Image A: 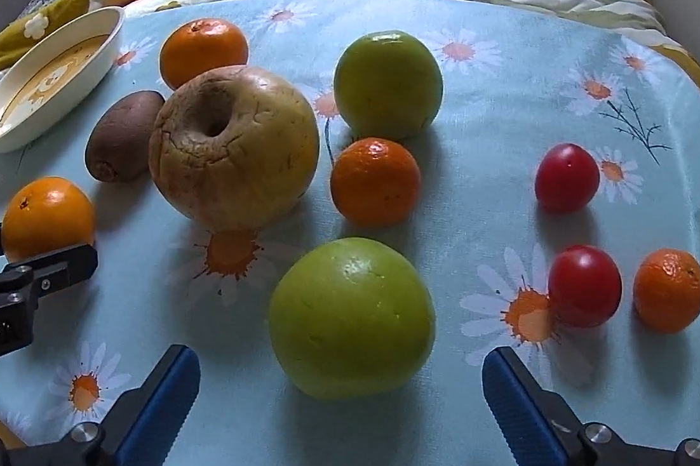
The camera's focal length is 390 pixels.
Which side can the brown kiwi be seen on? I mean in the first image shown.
left

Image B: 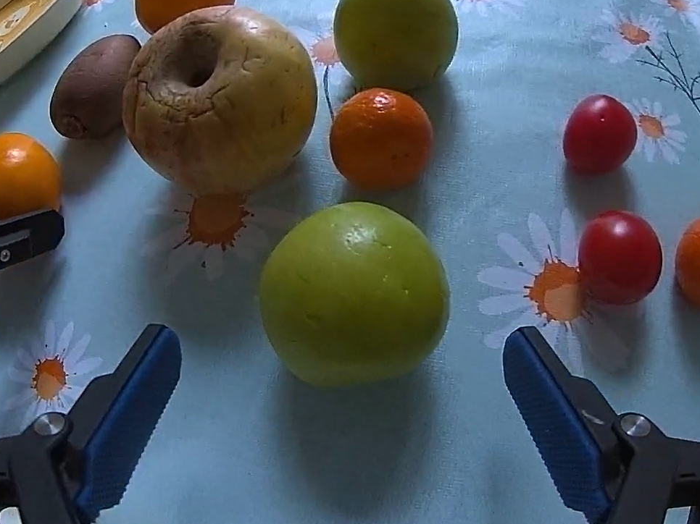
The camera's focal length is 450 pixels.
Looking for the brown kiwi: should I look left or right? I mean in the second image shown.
left

